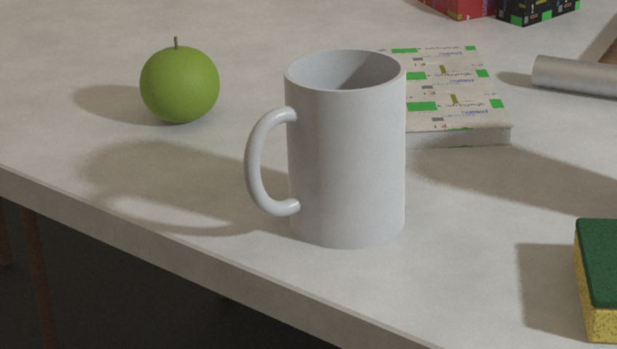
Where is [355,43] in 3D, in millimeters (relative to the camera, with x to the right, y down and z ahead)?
(44, -124, 991)

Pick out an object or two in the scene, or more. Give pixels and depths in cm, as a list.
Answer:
- mug (338, 148): 62.1 cm

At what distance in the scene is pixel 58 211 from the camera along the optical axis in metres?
0.75

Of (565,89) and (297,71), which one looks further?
(565,89)

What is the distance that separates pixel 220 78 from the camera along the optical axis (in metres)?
0.92

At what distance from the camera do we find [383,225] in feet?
2.14

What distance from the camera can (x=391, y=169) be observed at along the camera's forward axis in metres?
0.64

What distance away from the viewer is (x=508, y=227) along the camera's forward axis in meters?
0.67

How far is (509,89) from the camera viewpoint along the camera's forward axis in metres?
0.88

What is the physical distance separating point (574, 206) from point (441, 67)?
23.1cm

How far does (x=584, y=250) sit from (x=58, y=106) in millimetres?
474

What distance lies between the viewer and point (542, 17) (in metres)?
1.03

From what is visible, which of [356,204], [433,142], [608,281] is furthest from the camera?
[433,142]

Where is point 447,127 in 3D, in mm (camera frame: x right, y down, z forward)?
(103, -35, 773)

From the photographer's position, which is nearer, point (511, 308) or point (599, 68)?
point (511, 308)

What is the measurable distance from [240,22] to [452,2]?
0.21 m

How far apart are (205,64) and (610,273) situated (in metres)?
0.37

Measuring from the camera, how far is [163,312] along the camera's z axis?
2.21m
